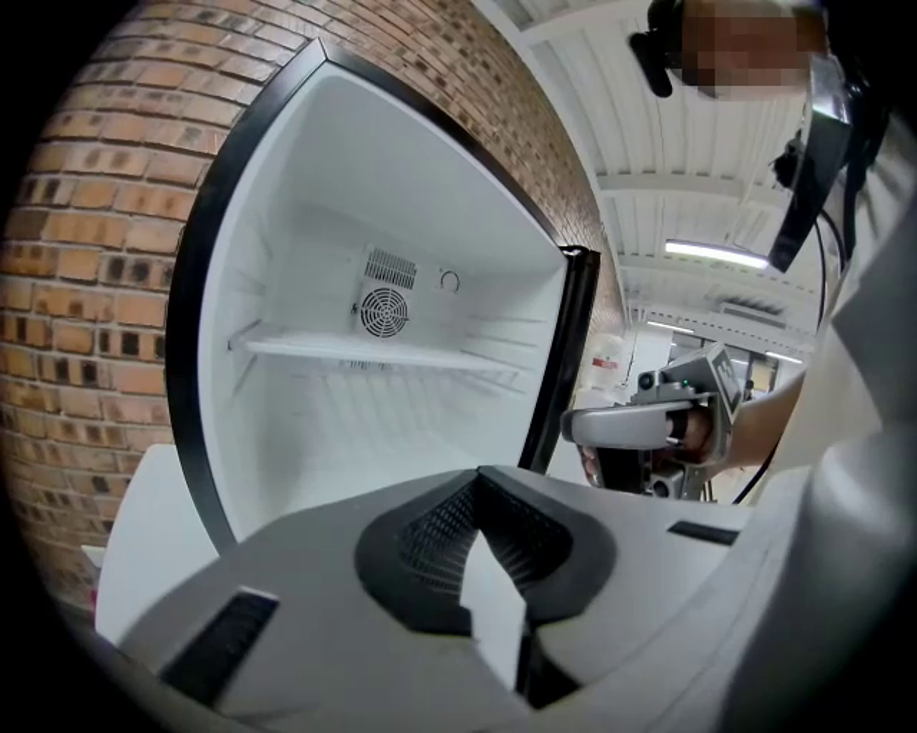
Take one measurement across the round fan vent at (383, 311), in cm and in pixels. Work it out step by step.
Real span ≈ 8.0 cm
Opposite edges: (383, 288), (383, 337)
Span in the image = 337 − 288 = 49 px
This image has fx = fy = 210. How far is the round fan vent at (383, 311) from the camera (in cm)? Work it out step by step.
Distance = focal length × real span ÷ span in the image = 210 × 8.0 ÷ 49 = 34.3 cm
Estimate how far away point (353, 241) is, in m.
0.268
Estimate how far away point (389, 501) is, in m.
0.067
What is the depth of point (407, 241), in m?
0.317
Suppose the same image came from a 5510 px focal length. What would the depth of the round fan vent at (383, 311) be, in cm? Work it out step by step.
Distance = focal length × real span ÷ span in the image = 5510 × 8.0 ÷ 49 = 899.6 cm
